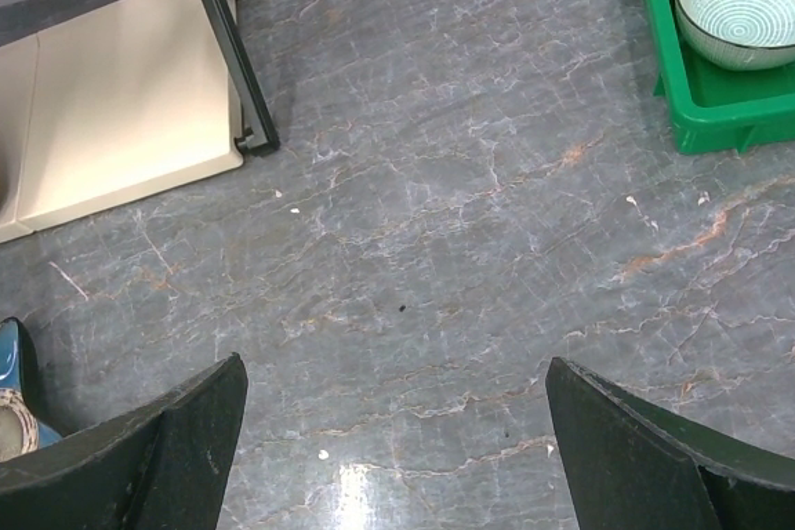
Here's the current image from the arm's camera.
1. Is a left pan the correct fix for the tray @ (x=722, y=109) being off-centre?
no
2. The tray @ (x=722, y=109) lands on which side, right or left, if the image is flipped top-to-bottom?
right
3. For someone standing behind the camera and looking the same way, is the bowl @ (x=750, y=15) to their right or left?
right
